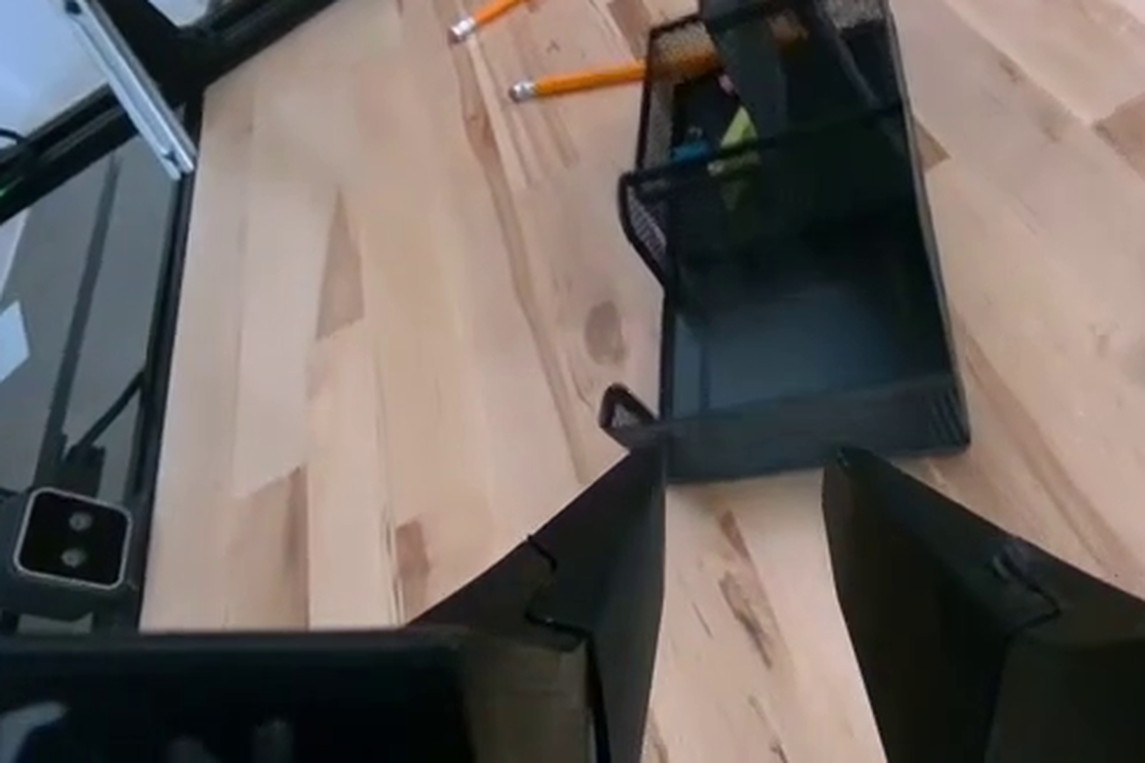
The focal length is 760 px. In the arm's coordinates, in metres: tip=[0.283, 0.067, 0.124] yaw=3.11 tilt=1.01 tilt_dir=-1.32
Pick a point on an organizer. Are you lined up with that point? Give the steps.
Organizer: at (773, 219)
Going straight down, the gripper lands at: (920, 658)
Error right in the picture ~ -0.027 m
Error up in the picture ~ 0.162 m
Picture right, in the arm's axes = (cos(yaw), sin(yaw)) = (cos(3.11), sin(3.11)) = (-1.000, 0.032)
Picture up, in the arm's axes = (-sin(yaw), cos(yaw)) = (-0.032, -1.000)
Move = error right * picture right + error up * picture up = -0.027 * (-1.000, 0.032) + 0.162 * (-0.032, -1.000) = (0.022, -0.163) m
New position = tip + move = (0.283, 0.067) + (0.022, -0.163) = (0.305, -0.096) m
Length of the move = sqrt(0.022**2 + (-0.163)**2) = 0.164 m
Lined up (within 0.02 m)? 0.164 >= 0.02, so no
